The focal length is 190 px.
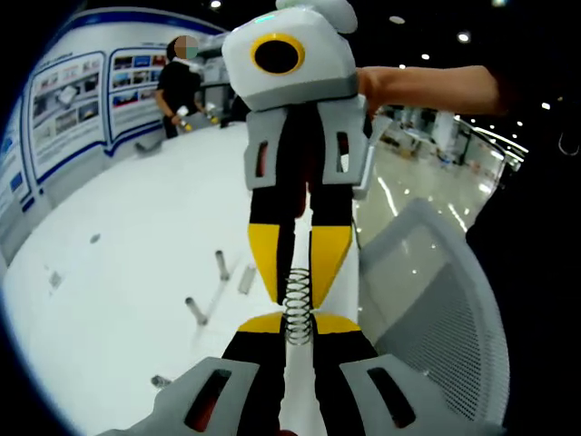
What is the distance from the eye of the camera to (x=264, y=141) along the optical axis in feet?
0.38

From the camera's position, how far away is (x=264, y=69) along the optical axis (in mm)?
77

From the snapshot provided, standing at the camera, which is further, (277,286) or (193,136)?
(193,136)

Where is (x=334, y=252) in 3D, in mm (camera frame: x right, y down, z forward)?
(20, 15, 93)

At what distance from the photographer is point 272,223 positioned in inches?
4.16

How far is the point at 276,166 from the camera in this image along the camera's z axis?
4.37 inches

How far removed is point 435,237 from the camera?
230 millimetres

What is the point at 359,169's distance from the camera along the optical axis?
3.74 inches

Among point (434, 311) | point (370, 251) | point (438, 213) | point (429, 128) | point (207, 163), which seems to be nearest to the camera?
point (434, 311)

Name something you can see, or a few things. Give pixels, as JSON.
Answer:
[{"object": "spring", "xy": [299, 304]}]

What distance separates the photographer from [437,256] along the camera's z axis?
220 millimetres

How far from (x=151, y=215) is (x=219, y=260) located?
0.954 feet

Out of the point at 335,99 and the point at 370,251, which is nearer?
the point at 335,99

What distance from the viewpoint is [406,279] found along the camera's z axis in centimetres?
26.4

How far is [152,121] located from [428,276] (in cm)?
283.9

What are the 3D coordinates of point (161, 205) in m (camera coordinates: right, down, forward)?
(-0.350, -0.044, 0.423)

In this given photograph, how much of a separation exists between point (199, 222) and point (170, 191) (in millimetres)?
210
